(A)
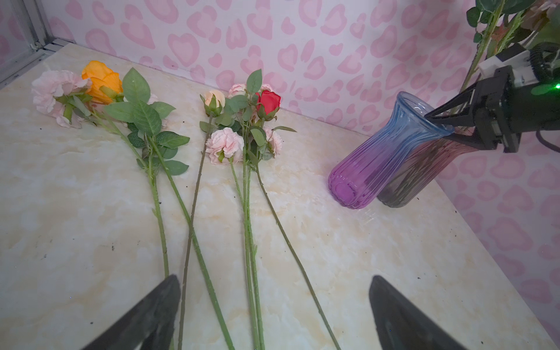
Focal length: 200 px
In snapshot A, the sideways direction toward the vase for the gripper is right.
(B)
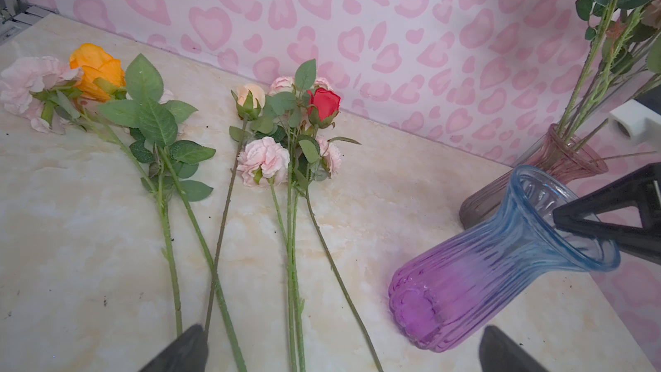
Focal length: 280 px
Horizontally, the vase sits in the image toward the right.
